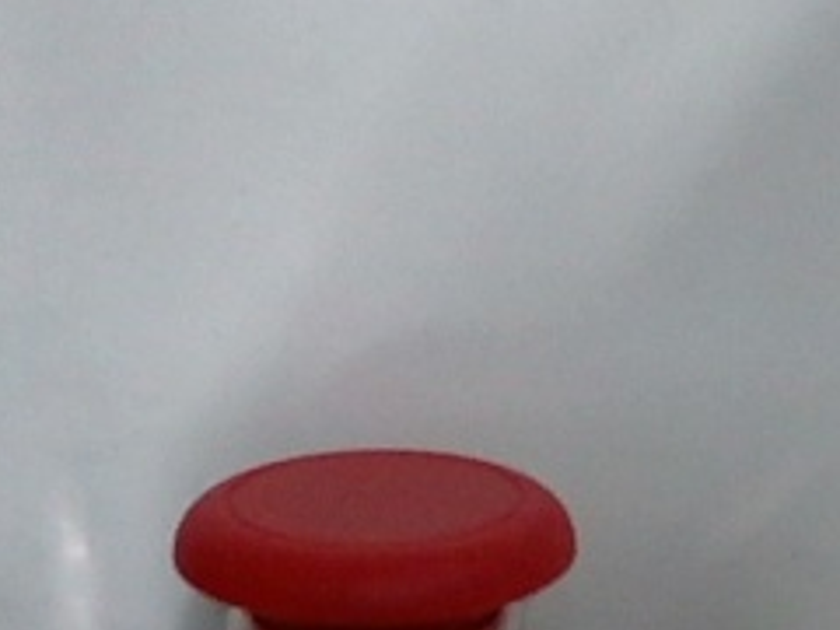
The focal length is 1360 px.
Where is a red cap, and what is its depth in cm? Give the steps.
Position in the image: (369, 558)
Edges: (176, 560), (572, 560)
Size in pixels = 572 - 176 = 396 px
Actual size: about 3.7 cm
Distance = focal length * actual size / size in pixels = 1360 * 3.7 / 396 = 12.7 cm
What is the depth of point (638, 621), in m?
0.20
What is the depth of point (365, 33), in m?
0.18
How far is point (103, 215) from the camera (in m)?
0.19
